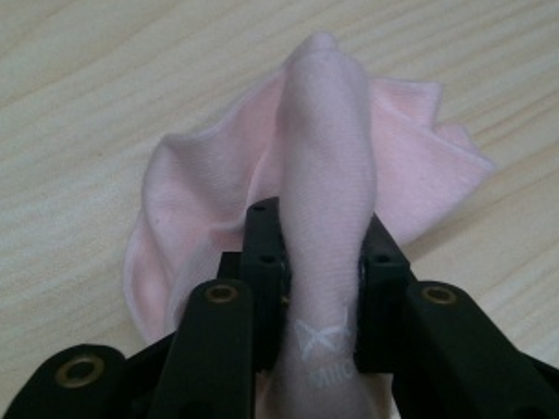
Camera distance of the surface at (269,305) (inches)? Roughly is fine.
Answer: Roughly 3 in
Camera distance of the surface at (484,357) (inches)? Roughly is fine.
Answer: Roughly 2 in
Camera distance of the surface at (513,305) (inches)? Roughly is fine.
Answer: Roughly 5 in
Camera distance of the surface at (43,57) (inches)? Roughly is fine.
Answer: Roughly 5 in
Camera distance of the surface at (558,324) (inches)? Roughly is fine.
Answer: Roughly 5 in
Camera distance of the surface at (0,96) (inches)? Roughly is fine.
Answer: Roughly 5 in
